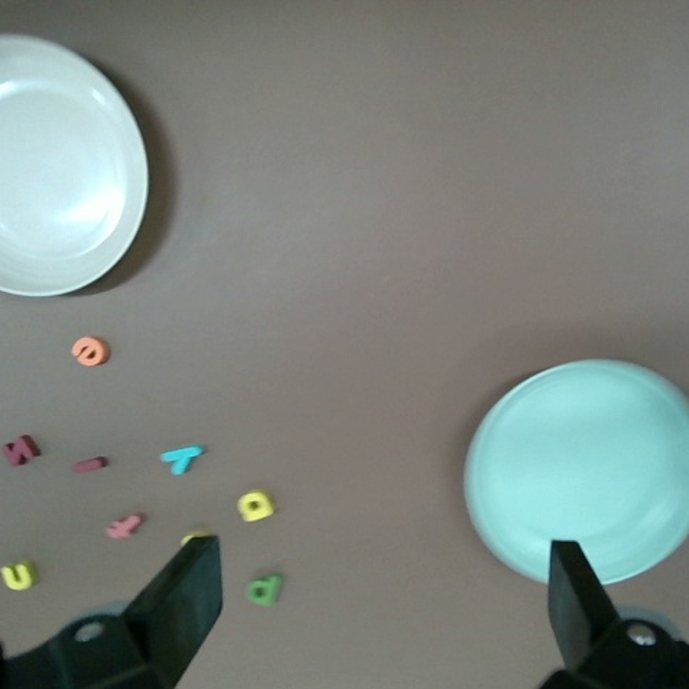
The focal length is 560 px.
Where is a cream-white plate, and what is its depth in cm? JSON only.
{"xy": [52, 145], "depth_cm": 46.1}
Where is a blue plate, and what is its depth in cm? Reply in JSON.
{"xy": [591, 454], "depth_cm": 48.3}
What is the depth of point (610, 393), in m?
0.472
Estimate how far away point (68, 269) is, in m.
0.472
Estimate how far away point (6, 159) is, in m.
0.463
